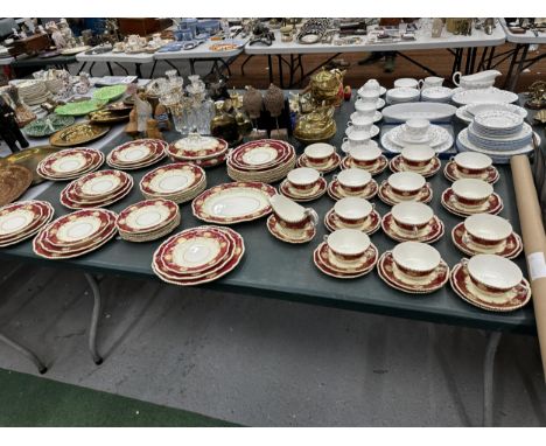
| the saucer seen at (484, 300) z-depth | 4 feet |
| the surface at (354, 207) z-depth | 5 feet |
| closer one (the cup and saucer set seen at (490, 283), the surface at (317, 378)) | The cup and saucer set seen at (490, 283) |
